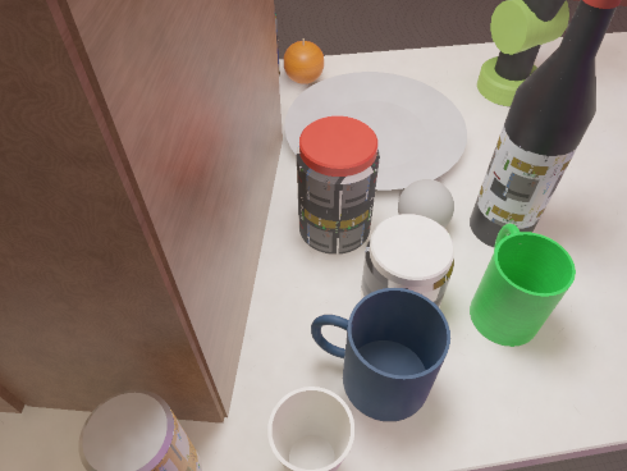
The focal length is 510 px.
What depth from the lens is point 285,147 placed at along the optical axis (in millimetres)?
731

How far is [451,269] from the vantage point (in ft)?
1.645

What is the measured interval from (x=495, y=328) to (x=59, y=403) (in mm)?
432

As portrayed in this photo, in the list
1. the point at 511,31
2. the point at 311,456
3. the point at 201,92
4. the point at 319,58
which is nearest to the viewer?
the point at 201,92

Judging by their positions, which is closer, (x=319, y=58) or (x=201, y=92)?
(x=201, y=92)

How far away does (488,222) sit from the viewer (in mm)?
596

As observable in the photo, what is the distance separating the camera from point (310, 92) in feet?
2.576

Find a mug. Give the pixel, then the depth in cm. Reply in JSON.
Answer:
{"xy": [392, 347], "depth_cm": 52.9}

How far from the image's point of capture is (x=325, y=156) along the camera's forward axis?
51.0cm

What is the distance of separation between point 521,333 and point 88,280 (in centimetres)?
40.6

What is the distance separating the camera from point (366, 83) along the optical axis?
2.645 feet

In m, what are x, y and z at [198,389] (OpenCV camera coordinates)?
(-0.095, 0.128, 0.423)

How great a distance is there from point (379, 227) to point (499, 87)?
1.297ft

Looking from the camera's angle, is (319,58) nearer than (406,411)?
No

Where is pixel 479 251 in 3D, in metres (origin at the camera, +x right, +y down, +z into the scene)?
(0.200, 0.019, 0.614)

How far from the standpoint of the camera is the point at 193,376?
40.3cm

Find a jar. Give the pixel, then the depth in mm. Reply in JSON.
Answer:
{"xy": [337, 183], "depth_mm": 514}

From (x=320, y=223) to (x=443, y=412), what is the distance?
0.233m

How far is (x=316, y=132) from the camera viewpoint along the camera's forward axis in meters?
0.534
